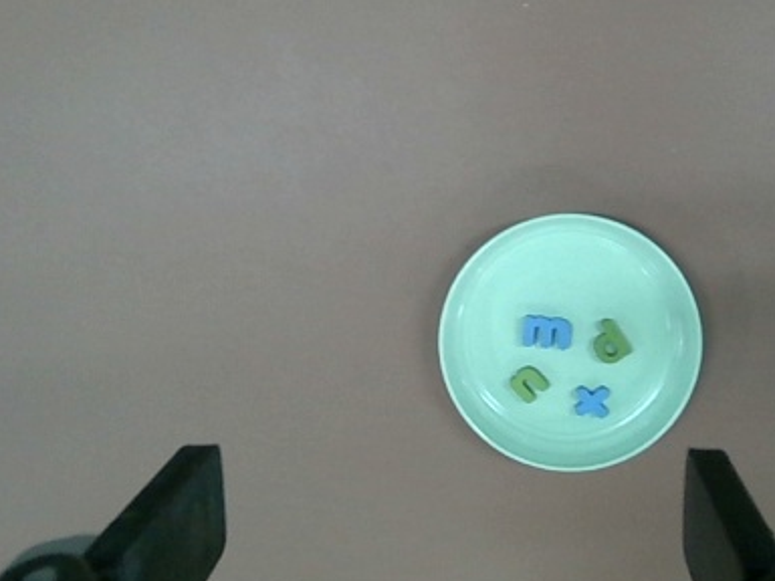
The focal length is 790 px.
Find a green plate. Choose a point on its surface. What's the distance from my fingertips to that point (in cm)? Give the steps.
Where the fingertips would meet: pixel (453, 493), depth ≈ 16.4 cm
Green plate: pixel (570, 331), depth ≈ 61.6 cm
Ahead = object depth - fingertip depth = 61.6 - 16.4 = 45.2 cm
Right of the fingertips ≈ 6.3 cm
Down from the fingertips ≈ 4.3 cm
Straight-line distance = √(ahead² + right² + down²) = √(45.2² + 6.3² + 4.3²) = 45.8 cm
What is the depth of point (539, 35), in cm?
61.1
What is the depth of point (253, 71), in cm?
62.0
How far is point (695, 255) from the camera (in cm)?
61.7
